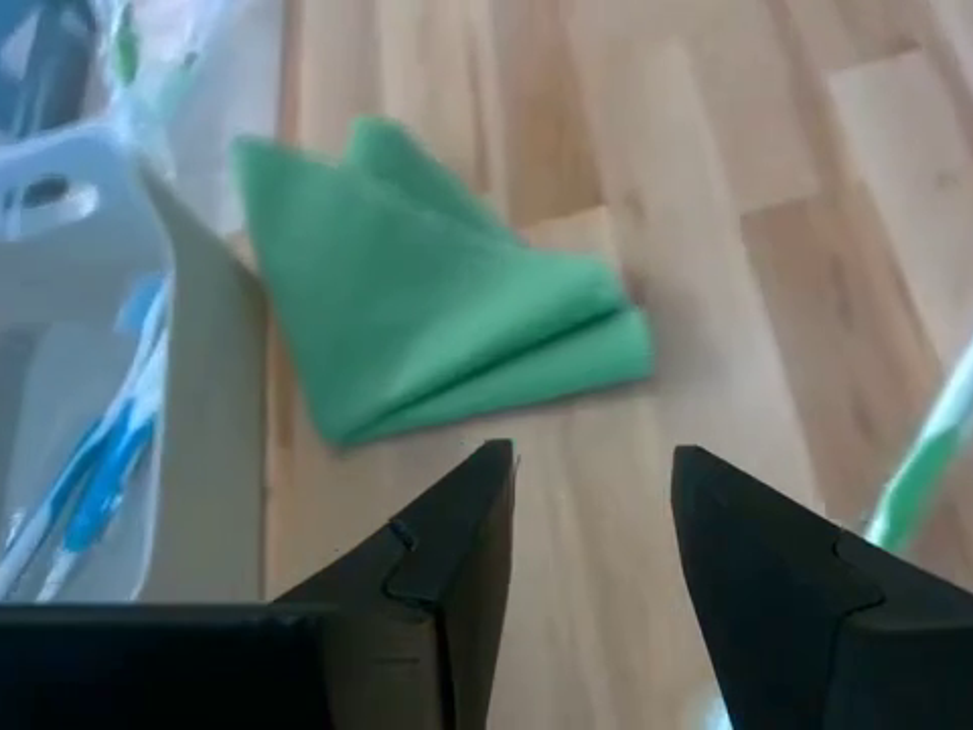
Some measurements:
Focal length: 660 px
Prompt: Which is more near to the fingers, the pale bin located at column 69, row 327 or the green toothbrush?
Response: The green toothbrush.

Prompt: Along the approach direction, how far must the gripper still advance to reach the folded green cloth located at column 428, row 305? A rough figure will do.
Response: About 14 cm.

Prompt: Relative to where the hand is now, is the folded green cloth left or right?
Response: Left.

